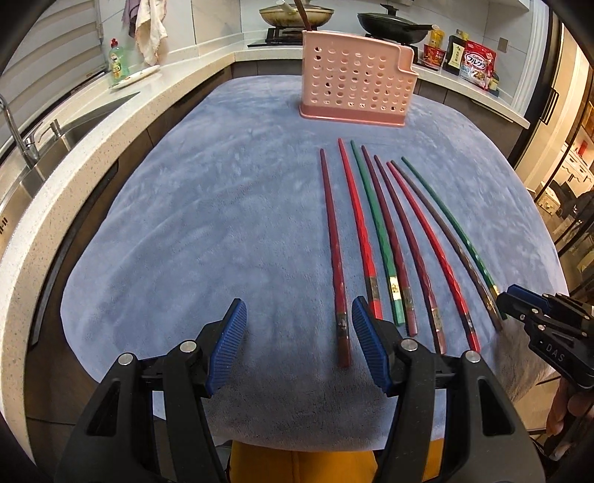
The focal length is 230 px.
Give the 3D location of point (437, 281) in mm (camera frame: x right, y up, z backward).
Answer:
(126, -36, -176)

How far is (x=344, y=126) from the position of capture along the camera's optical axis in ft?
1.042

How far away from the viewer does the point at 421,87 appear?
610 mm

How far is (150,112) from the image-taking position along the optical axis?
0.967 feet

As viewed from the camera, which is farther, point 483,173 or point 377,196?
point 483,173

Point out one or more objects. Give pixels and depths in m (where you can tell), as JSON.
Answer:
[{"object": "green soap bottle", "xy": [118, 61]}, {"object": "pink perforated utensil holder", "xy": [354, 87], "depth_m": 0.280}, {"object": "blue cloth", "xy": [208, 230], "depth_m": 0.197}]

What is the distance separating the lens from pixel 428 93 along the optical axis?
0.625m

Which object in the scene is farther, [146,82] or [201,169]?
[146,82]

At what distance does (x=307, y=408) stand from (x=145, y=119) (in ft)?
1.482

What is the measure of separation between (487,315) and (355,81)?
0.343 metres

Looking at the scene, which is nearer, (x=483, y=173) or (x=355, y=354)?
(x=355, y=354)

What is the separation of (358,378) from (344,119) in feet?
1.141

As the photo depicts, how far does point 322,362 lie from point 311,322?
0.100 feet

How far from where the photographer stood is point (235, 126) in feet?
1.005

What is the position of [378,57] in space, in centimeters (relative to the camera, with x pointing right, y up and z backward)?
(11.4, 26.2, -23.1)

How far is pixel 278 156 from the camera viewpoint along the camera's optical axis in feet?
0.856

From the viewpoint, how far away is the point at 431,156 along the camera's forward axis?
0.290 m

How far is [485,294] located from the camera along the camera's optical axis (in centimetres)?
16.3
